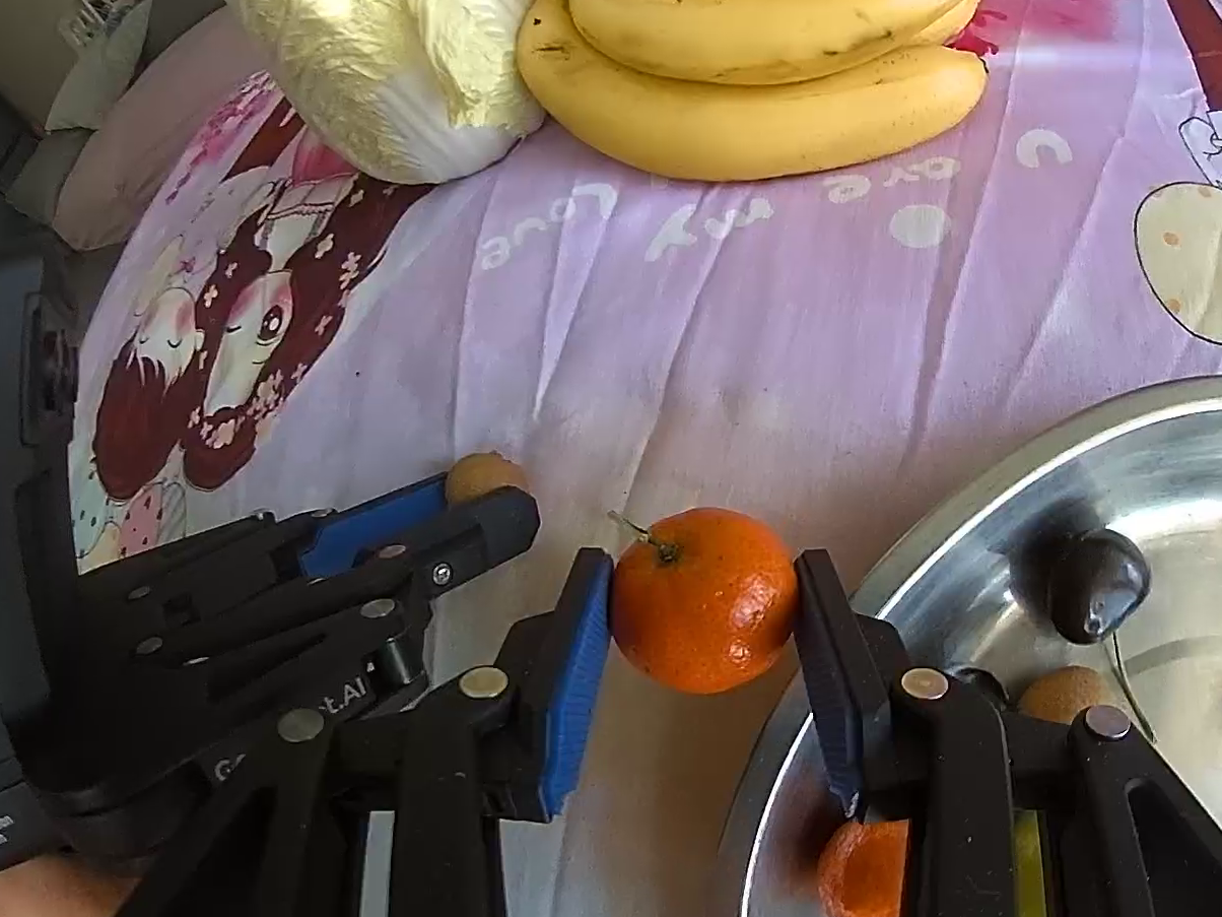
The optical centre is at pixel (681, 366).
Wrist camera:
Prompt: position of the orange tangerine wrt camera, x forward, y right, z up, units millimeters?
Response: 103, 2, -34

